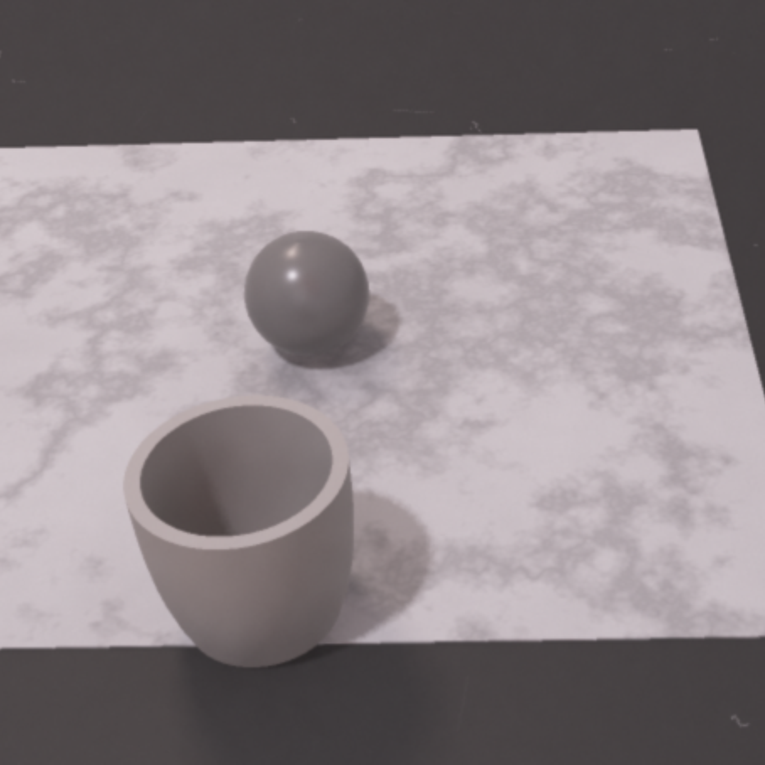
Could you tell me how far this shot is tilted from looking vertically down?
51 deg

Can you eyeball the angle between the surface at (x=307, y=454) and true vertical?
2 deg

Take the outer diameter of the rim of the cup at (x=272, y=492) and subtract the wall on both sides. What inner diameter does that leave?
5cm

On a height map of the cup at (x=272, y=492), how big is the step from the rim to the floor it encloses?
5cm

